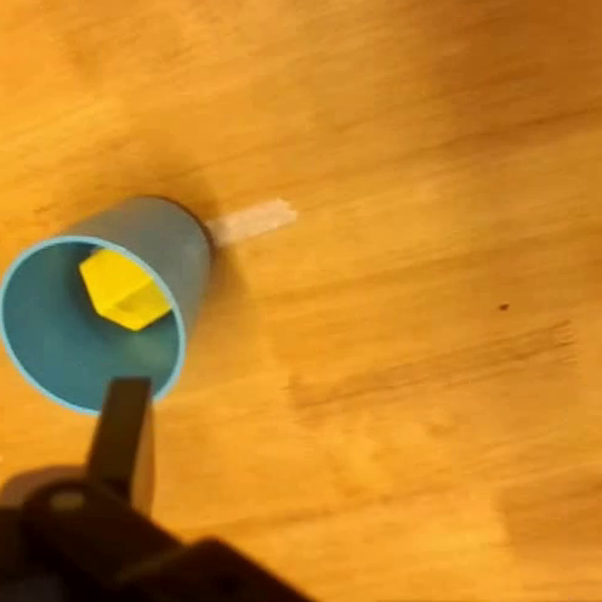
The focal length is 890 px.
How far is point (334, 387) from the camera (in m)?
0.435
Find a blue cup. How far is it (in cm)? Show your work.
Position in the image: (68, 330)
Edge pixels: (11, 358), (211, 269)
Size in the image = sqrt((211 - 11)**2 + (358 - 269)**2) = 219 px
True size ~ 9.5 cm
Depth = focal length * true size / size in the image = 890 * 9.5 / 219 = 38.6 cm
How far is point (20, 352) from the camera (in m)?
0.364
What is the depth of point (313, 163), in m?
0.386
